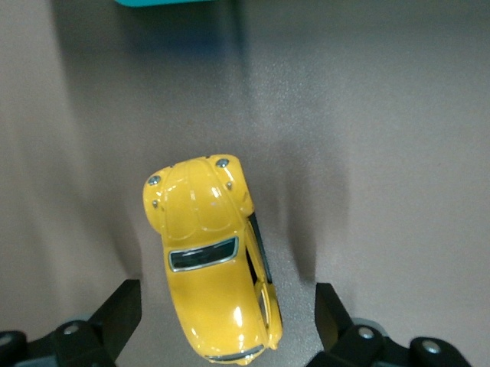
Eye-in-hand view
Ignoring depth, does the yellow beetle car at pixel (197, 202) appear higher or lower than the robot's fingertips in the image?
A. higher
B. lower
A.
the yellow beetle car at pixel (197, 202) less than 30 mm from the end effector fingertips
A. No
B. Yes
A.
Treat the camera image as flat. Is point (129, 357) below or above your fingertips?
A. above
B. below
B.
